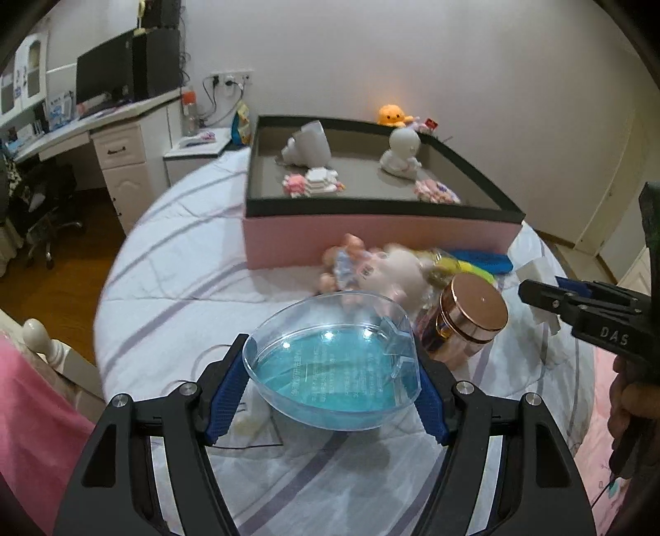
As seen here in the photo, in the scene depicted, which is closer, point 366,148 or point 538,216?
point 366,148

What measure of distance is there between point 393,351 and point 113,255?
58.97 inches

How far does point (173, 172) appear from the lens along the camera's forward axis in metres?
1.00

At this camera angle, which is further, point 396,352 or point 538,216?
point 538,216

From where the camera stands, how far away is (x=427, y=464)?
9.9cm

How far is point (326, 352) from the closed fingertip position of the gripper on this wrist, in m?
0.04

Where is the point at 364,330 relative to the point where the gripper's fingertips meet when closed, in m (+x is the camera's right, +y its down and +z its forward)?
(0.016, -0.011, -0.032)

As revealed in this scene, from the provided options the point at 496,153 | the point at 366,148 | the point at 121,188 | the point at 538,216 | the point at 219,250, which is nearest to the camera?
the point at 219,250

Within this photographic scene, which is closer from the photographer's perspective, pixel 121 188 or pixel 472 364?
pixel 472 364

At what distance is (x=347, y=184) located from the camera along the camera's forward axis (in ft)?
0.93

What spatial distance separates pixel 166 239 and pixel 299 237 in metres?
0.12

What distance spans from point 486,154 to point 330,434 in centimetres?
183.7

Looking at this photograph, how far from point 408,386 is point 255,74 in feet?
4.78

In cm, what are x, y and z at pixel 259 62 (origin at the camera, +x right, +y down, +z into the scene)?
(-33.2, -107.2, 94.8)

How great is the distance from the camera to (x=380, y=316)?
99mm

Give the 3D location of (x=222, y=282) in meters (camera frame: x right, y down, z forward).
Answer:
(-0.071, 0.008, 0.168)

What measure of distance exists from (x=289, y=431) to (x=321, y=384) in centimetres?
4.8

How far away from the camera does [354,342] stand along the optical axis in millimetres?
96

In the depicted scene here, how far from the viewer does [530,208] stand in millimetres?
1592

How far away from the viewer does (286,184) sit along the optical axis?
23.4 cm

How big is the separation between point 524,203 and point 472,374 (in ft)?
7.24

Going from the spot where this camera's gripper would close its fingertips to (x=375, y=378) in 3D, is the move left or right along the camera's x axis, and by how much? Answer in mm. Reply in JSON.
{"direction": "right", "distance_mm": 19}

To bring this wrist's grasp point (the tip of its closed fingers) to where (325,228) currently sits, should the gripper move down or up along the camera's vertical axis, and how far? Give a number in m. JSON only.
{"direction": "up", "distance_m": 0.064}

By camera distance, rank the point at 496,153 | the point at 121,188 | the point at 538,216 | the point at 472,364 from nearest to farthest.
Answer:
the point at 472,364, the point at 121,188, the point at 496,153, the point at 538,216

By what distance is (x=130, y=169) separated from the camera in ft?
2.65

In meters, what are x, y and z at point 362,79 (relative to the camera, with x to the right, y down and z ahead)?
(0.203, -1.004, 1.045)

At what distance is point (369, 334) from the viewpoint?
97 mm
